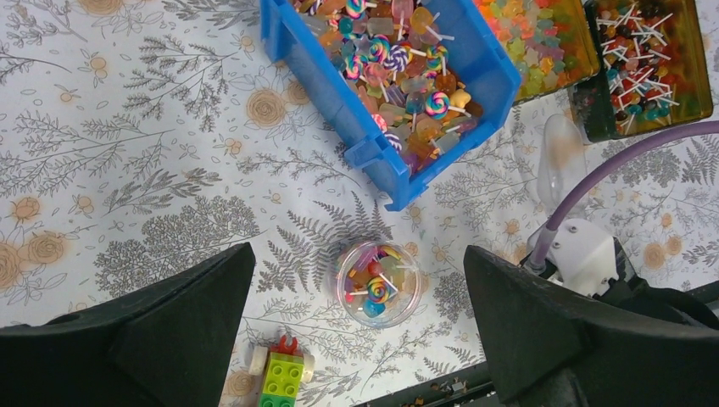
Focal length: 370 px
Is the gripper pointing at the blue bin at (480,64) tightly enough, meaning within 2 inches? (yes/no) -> No
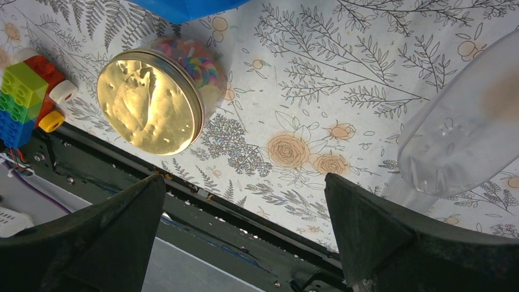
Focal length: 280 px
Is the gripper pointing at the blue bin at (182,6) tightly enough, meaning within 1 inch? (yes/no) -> No
